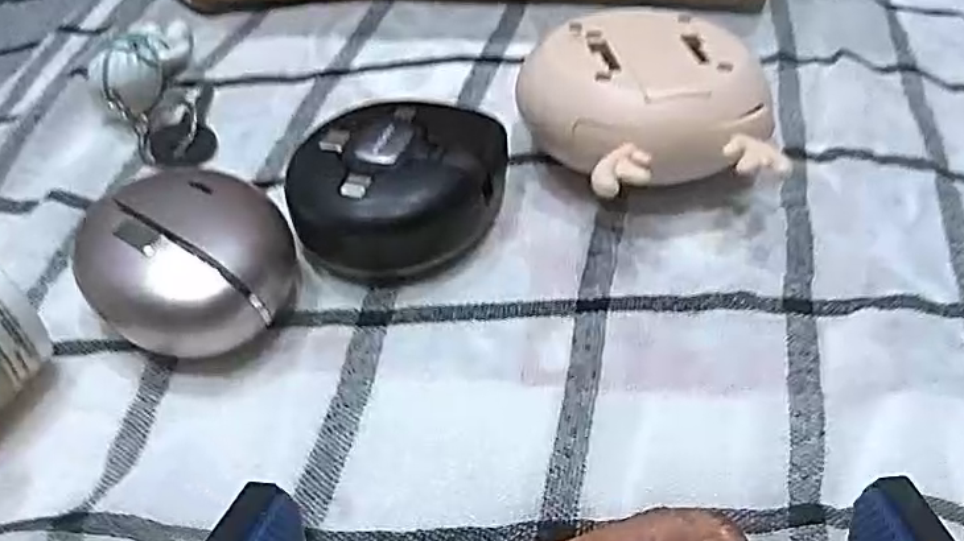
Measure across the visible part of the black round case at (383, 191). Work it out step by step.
Actual size ≈ 5.4 cm
Endpoints: (285, 191), (502, 191)
Size in the image = 502 − 285 = 217 px
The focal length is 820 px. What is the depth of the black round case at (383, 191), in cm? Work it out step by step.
Depth = focal length × actual size ÷ size in the image = 820 × 5.4 ÷ 217 = 20.4 cm
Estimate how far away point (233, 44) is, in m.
0.279
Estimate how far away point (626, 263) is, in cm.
20.6
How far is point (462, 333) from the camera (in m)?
0.189
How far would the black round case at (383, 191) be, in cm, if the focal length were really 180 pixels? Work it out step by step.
Depth = focal length × actual size ÷ size in the image = 180 × 5.4 ÷ 217 = 4.5 cm
